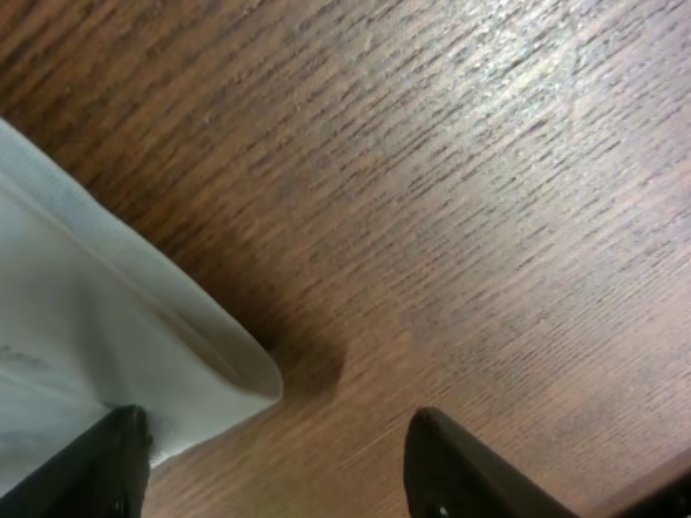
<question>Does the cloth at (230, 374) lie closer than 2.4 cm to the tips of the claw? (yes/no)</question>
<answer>Yes</answer>
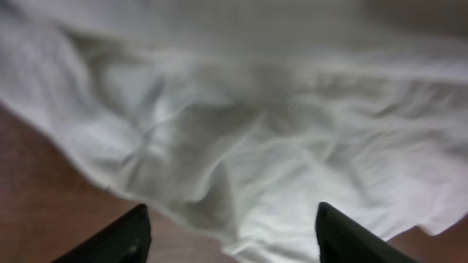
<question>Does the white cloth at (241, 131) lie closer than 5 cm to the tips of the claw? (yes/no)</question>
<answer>Yes</answer>
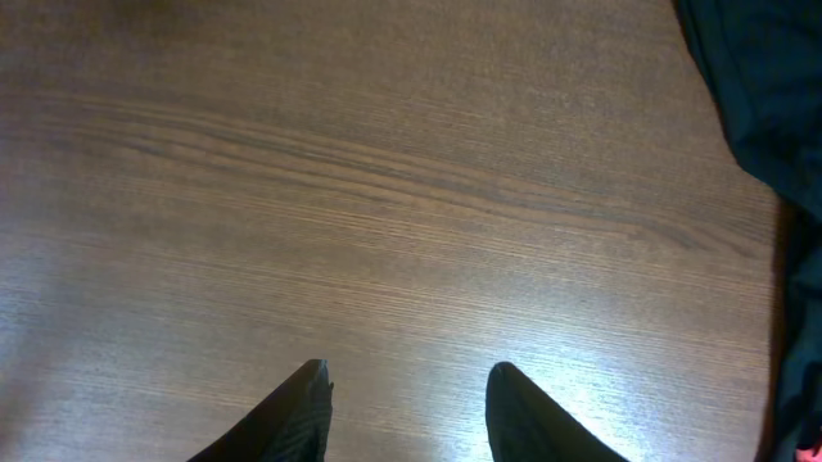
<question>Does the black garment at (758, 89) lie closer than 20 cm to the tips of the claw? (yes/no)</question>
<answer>No</answer>
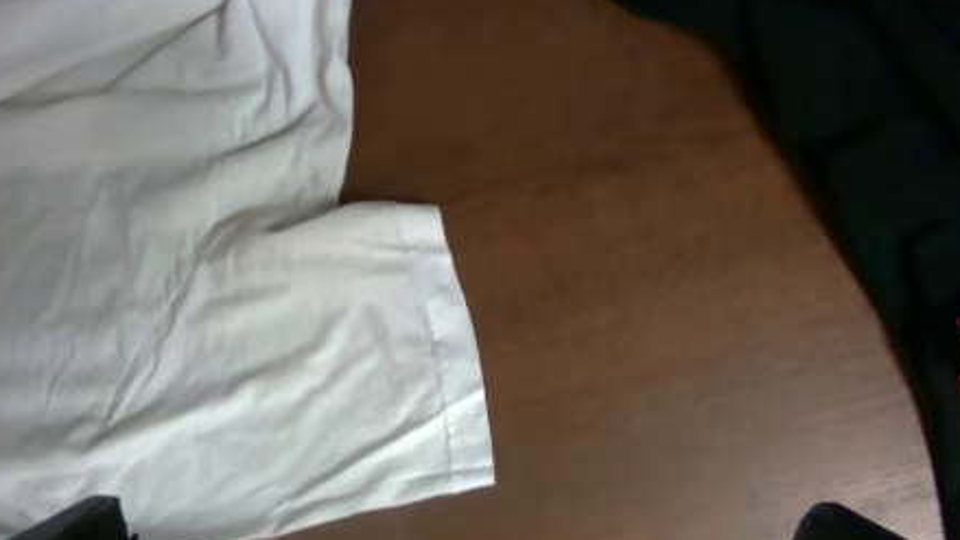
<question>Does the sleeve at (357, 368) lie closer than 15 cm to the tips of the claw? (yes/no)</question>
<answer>No</answer>
